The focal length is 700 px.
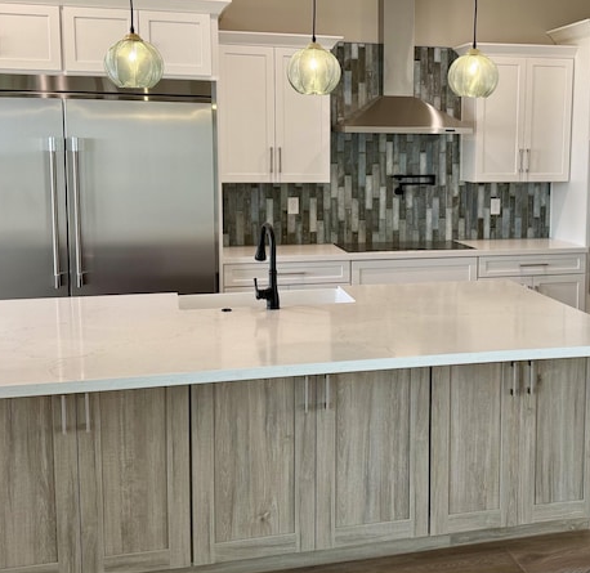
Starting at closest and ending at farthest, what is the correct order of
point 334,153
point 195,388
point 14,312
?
1. point 195,388
2. point 14,312
3. point 334,153

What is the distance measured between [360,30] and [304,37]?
1.96ft

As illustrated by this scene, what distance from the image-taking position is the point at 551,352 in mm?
2344

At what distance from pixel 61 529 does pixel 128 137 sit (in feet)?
7.71

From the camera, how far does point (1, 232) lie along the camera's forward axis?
3.91 metres

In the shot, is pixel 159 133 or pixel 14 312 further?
pixel 159 133

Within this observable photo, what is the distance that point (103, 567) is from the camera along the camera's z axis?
2.38 m

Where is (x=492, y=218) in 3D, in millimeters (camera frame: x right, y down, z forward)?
(1494, -519, 5336)

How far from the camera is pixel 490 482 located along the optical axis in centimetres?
268

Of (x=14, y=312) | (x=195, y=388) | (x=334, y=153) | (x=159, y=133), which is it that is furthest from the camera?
(x=334, y=153)

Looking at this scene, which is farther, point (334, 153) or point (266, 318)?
point (334, 153)

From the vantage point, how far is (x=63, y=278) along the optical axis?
4.02m

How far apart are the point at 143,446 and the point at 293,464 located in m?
0.52

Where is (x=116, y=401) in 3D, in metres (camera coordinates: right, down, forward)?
(-0.58, 0.37, 2.31)

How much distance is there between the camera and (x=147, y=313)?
2811 millimetres

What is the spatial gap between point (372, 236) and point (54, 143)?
234 cm

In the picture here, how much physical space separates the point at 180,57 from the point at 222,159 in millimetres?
711

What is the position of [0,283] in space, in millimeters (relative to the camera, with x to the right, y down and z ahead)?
(-1679, -15, 3960)

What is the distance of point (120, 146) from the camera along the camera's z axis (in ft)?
13.0

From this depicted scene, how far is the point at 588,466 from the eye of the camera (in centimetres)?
276

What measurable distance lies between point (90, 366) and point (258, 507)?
79 cm

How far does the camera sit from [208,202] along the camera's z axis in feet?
13.7

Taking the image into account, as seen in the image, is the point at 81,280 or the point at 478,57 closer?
the point at 478,57
